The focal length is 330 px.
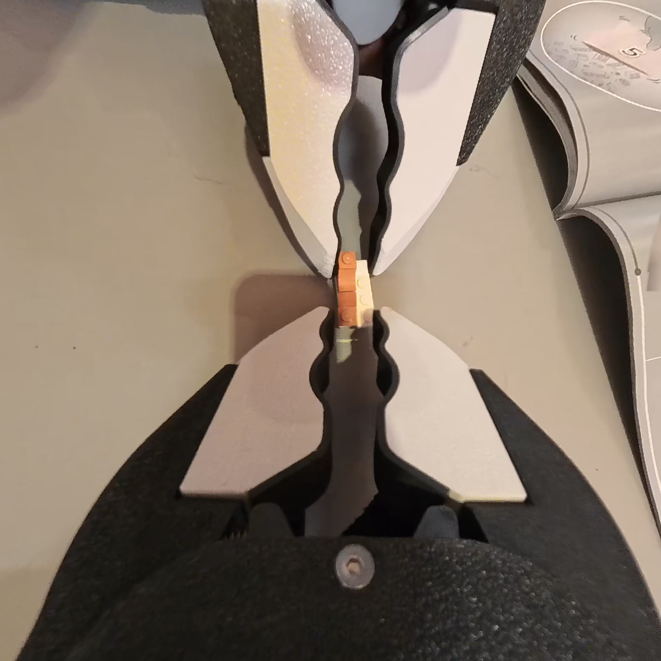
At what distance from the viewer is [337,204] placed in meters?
0.123

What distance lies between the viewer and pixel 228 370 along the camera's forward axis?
95mm

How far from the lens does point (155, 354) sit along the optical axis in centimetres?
15.7

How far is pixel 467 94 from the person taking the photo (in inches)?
4.10

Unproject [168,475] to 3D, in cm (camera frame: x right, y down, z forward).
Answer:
(-3.1, 2.9, 6.8)

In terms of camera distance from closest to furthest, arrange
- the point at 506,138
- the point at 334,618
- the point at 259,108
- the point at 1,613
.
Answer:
the point at 334,618, the point at 259,108, the point at 1,613, the point at 506,138

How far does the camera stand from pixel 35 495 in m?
0.145

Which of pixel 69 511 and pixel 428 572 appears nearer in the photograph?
pixel 428 572

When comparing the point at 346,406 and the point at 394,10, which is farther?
the point at 346,406

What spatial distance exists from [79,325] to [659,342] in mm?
268

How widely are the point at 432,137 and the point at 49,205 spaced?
17.5 centimetres

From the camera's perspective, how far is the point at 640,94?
0.161 meters

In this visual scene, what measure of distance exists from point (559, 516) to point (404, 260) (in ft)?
0.434

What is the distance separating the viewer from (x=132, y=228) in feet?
0.551

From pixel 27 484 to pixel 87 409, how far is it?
0.116 feet

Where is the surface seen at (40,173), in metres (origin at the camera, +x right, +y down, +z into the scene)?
(-0.136, -0.075, 0.171)

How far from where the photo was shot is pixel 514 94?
0.627ft

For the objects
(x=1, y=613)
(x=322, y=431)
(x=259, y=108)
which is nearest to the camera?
(x=322, y=431)

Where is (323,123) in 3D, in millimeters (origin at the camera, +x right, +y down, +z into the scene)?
(-1, -65, 107)

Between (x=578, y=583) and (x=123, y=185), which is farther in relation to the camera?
(x=123, y=185)

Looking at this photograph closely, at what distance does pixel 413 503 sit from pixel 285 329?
65 mm

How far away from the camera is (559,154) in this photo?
0.606 feet

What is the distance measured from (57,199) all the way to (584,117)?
0.259 m
